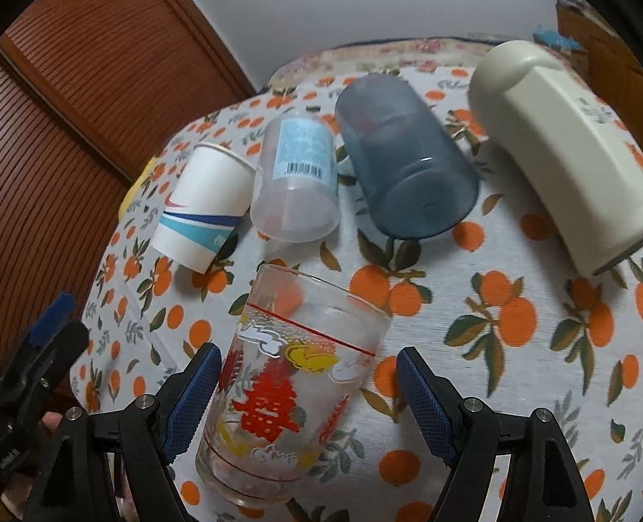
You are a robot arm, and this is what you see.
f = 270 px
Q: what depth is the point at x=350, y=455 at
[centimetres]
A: 11.5 centimetres, roughly.
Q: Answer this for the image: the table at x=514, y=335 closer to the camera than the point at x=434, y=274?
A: Yes
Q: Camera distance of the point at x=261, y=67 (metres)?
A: The camera is 1.816 metres from the point at x=261, y=67.
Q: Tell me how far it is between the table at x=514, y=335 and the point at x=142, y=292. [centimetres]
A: Around 30.8 centimetres, point to point.
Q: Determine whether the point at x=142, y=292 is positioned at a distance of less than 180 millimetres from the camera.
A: No
